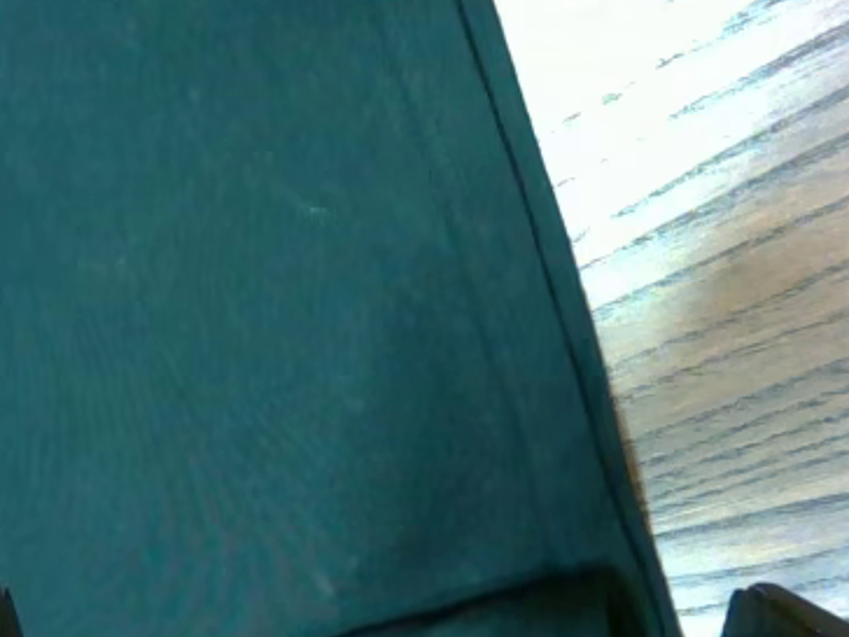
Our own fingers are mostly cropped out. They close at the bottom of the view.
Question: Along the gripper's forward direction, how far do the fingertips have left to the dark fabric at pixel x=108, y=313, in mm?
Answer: Approximately 125 millimetres.

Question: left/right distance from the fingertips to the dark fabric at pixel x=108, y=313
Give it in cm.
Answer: Left: 7.4 centimetres.

